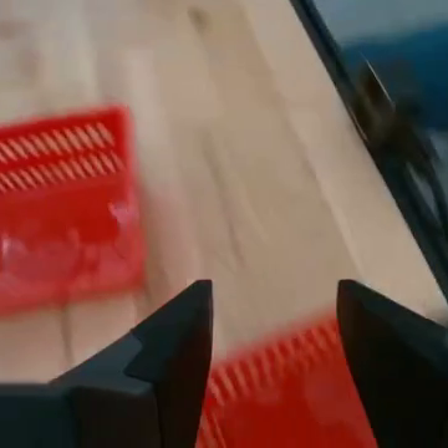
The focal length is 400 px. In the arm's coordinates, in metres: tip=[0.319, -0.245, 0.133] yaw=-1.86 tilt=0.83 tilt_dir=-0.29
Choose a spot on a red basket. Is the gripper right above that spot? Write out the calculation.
Red basket: pixel (0, 225)
Where the gripper would land: (259, 373)
Offset right in the image: about -0.177 m
Offset up in the image: about 0.098 m
Image right, in the arm's axes = (cos(yaw), sin(yaw)) = (cos(-1.86), sin(-1.86)) = (-0.285, -0.958)
Image up, in the arm's axes = (-sin(yaw), cos(yaw)) = (0.958, -0.285)
Move = offset right * image right + offset up * image up = -0.177 * (-0.285, -0.958) + 0.098 * (0.958, -0.285) = (0.144, 0.142) m
New position = tip + move = (0.319, -0.245) + (0.144, 0.142) = (0.463, -0.103) m
Length of the move = sqrt(0.144^2 + 0.142^2) = 0.202 m
Lined up (within 0.02 m)? 0.202 >= 0.02, so no
